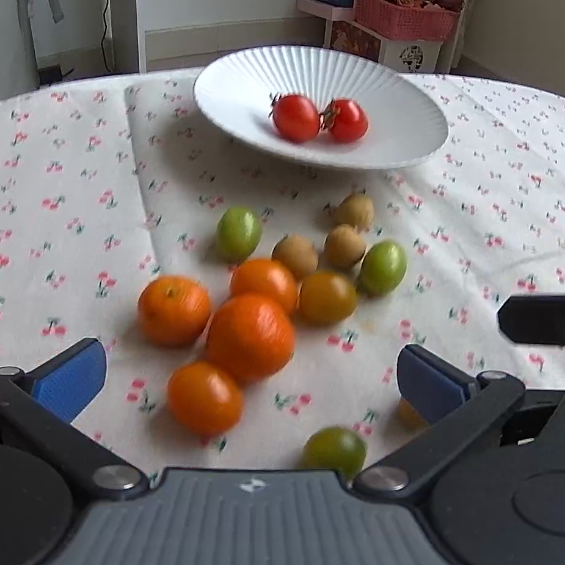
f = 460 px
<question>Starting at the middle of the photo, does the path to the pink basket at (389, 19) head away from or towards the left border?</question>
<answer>away from</answer>
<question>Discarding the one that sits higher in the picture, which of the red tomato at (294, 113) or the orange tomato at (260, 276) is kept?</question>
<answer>the orange tomato</answer>
